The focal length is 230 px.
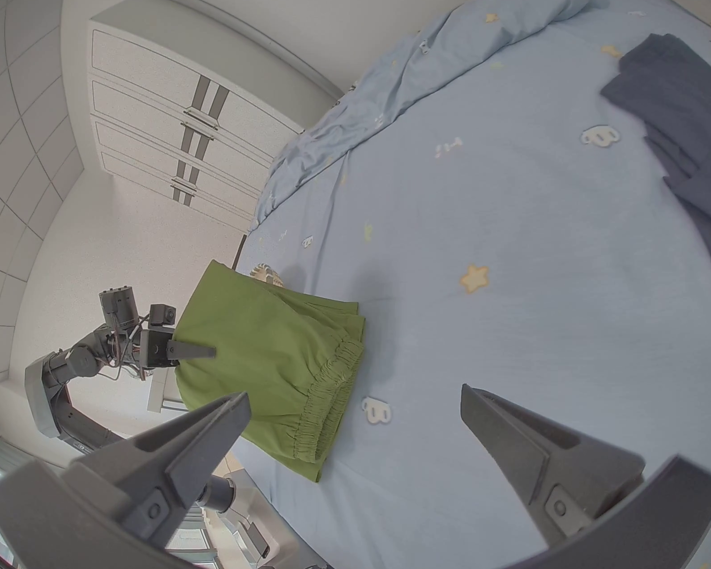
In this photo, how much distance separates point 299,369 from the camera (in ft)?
0.909

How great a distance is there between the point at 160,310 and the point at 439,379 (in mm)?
398

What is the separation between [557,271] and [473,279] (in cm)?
8.9

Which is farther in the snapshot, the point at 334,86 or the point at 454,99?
the point at 334,86

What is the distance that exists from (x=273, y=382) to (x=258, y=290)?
0.121 m

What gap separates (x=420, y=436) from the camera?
0.726 ft

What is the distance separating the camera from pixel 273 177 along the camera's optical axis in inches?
39.99

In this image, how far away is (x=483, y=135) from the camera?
0.287m

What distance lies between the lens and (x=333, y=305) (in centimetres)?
33.2

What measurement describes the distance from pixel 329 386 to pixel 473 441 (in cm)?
17.2

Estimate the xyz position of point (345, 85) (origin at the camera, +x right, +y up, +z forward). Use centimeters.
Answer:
(-5.7, 133.7, 125.9)

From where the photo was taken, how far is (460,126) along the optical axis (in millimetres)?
327

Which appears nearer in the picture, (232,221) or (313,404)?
(313,404)

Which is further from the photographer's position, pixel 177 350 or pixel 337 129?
pixel 337 129

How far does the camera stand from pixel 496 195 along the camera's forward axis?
25.0cm

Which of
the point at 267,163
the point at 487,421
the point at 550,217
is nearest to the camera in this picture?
the point at 487,421

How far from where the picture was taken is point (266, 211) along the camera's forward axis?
1044 mm

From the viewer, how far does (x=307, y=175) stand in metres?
0.779

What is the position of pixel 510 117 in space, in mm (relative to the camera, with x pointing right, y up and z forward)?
(231, 246, 257)

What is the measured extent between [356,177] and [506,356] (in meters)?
0.487

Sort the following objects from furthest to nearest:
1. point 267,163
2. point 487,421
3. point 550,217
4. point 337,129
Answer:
point 267,163
point 337,129
point 550,217
point 487,421

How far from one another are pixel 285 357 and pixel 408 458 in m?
0.188

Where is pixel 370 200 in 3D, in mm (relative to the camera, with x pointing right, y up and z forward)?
(29, 167, 447)
